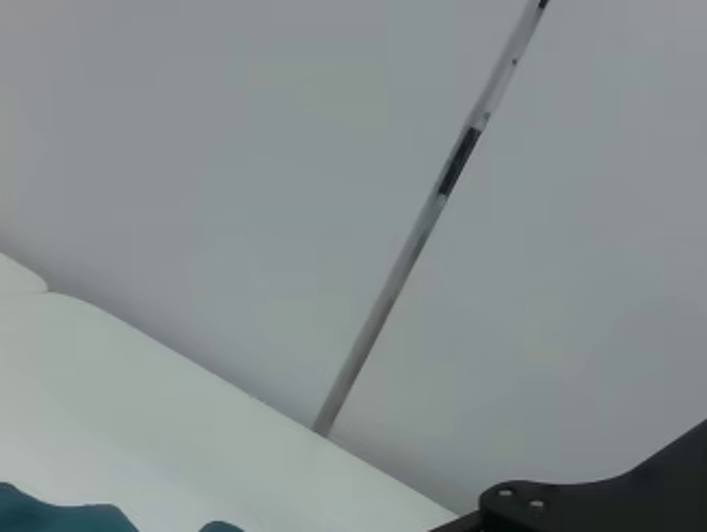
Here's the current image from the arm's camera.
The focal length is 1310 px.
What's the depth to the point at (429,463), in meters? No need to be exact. 0.78 meters
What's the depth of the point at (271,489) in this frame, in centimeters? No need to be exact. 65 centimeters
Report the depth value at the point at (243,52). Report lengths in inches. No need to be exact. 31 inches
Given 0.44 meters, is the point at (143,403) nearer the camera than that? No
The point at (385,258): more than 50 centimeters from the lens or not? Yes
